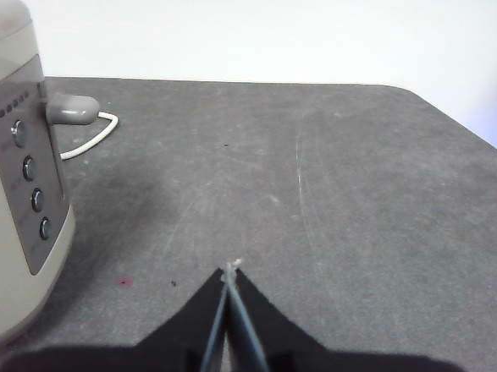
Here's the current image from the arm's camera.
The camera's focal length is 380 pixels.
Prompt: to get to the grey lever seen at (64,109), which way does the gripper go and how far on each axis
Report lengths in cm.
Response: left 9.8, up 4.2 and forward 11.2

Prompt: Check the distance from my fingertips to the toaster seen at (16,223). Report lengths in cm. Digits only.
Response: 13.1

